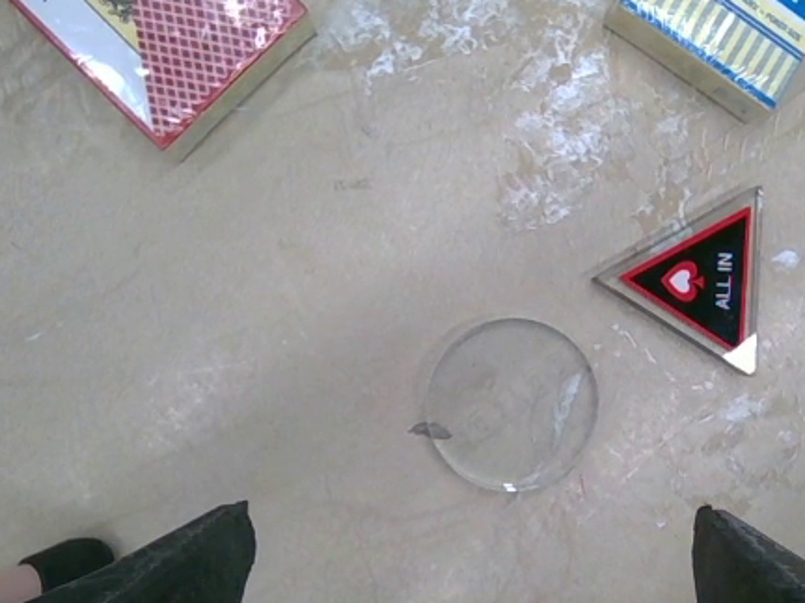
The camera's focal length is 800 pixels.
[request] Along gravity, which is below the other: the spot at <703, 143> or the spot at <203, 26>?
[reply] spot at <703, 143>
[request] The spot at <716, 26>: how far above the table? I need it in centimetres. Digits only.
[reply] 2.1
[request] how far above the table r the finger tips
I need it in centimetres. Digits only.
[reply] 14.8
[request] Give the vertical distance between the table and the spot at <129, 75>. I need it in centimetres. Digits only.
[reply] 2.1
